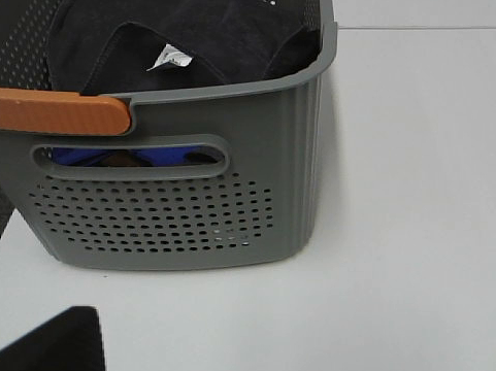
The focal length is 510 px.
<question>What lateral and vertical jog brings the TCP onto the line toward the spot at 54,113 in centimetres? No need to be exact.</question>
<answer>13 cm left and 2 cm up should do it.</answer>
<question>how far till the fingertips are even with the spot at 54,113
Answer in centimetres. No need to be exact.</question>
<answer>Around 17 cm forward.</answer>
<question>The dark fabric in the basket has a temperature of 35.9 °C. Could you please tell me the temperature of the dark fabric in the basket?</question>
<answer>The dark fabric has a temperature of 35.9 °C.</answer>
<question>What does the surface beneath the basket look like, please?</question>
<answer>A plain white surface</answer>
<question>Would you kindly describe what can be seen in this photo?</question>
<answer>A grey plastic container with a perforated side holds dark fabric, with a small white tag-like piece on top and something blue showing through a slot. An orange piece extends across its upper left side, and a dark shape shows at the lower left corner. The area around it is white and mostly empty.</answer>
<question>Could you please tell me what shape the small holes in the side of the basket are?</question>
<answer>Round or oval</answer>
